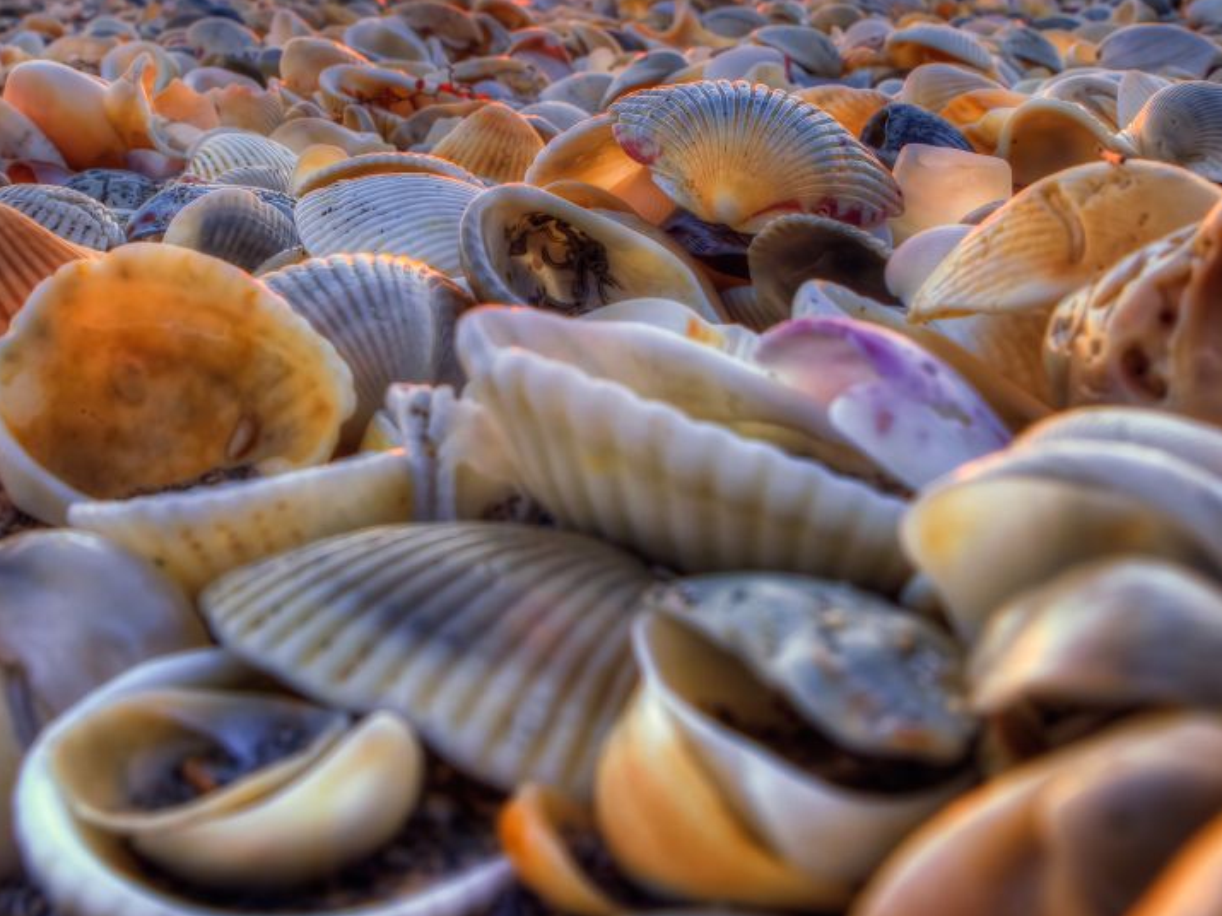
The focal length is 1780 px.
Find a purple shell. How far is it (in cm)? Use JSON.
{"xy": [884, 395], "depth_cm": 18.2}
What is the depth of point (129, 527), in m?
0.184
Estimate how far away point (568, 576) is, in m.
0.170
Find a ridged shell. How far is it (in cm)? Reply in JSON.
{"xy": [672, 479], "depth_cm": 16.5}
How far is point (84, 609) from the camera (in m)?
0.177
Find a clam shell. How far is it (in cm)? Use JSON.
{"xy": [450, 640], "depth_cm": 16.4}
